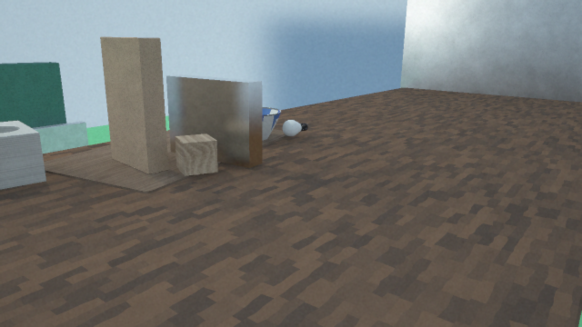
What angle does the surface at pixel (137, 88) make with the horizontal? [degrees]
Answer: 90
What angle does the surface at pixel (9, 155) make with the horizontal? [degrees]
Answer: 90
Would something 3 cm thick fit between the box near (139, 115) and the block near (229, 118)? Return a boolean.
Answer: True
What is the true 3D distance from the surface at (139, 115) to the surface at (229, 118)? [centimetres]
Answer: 11
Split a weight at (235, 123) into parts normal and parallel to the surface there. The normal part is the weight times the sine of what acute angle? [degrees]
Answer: 0
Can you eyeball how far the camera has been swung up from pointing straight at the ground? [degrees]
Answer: 74
